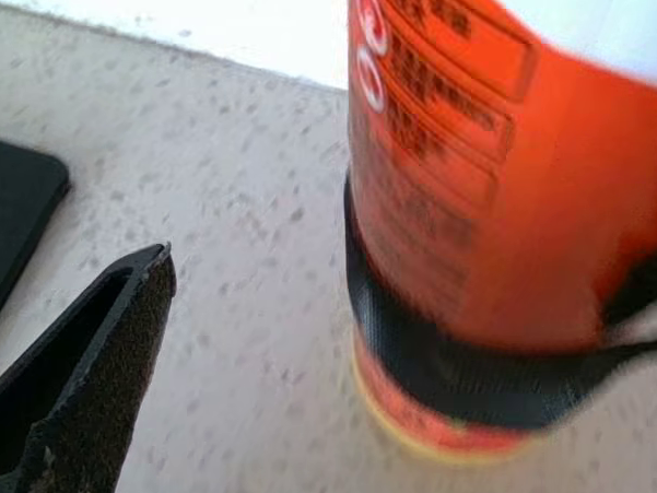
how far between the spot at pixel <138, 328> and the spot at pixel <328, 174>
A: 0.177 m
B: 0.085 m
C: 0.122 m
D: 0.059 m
C

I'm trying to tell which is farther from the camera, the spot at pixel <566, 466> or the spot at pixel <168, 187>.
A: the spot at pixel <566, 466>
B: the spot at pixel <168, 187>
B

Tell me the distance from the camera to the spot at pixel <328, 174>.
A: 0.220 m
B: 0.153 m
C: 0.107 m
A

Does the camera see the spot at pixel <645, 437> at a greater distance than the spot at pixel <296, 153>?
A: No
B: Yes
A

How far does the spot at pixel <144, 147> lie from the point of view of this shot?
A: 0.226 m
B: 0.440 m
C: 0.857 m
A

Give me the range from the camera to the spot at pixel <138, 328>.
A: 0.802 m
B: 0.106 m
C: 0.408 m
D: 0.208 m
B

